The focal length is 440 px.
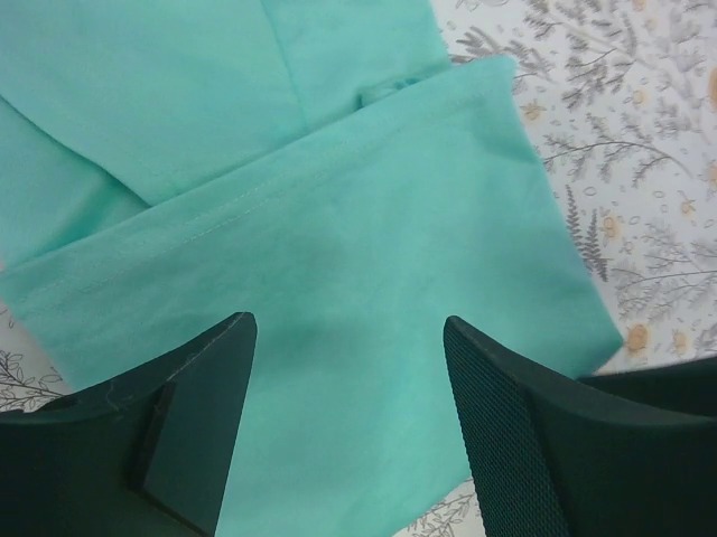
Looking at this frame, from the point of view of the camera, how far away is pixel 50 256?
15.5 cm

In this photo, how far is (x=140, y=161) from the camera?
0.564 feet

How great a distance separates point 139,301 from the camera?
0.17 meters

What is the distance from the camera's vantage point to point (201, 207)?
0.17m

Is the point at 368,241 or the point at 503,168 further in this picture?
the point at 503,168

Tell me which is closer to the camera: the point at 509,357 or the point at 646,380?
the point at 509,357

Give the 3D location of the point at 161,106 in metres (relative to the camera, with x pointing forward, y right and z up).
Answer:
(0.180, -0.077, 0.068)

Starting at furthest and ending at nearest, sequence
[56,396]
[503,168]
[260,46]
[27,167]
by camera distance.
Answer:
[503,168]
[260,46]
[56,396]
[27,167]

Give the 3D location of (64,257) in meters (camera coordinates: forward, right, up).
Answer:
(0.156, -0.102, 0.005)

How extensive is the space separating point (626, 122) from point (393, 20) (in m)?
0.18

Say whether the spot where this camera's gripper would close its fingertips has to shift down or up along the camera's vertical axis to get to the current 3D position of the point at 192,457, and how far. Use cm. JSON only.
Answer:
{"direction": "down", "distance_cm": 2.2}

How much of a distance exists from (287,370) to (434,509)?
0.425 ft

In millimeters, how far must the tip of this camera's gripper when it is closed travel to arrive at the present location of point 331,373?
58

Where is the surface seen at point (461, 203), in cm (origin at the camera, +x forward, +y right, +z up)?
(22.5, 5.7, 3.6)

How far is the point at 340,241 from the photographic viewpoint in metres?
0.20

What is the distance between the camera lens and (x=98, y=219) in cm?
16.7

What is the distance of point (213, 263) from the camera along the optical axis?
0.588 ft

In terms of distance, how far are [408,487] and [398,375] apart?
2.29 inches

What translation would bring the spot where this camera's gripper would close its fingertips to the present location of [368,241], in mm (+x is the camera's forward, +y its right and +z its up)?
(54, 10, 33)

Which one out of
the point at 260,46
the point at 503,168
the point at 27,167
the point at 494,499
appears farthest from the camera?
the point at 503,168

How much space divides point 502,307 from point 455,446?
75 mm

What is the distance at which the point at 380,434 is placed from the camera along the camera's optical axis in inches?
8.21

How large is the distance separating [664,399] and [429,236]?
129 mm

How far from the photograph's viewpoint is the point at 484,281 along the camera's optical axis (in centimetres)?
22.5

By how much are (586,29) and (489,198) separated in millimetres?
157

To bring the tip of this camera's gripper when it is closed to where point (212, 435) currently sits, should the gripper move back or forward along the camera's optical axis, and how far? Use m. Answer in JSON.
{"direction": "back", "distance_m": 0.042}

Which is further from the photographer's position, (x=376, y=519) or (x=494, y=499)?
(x=376, y=519)
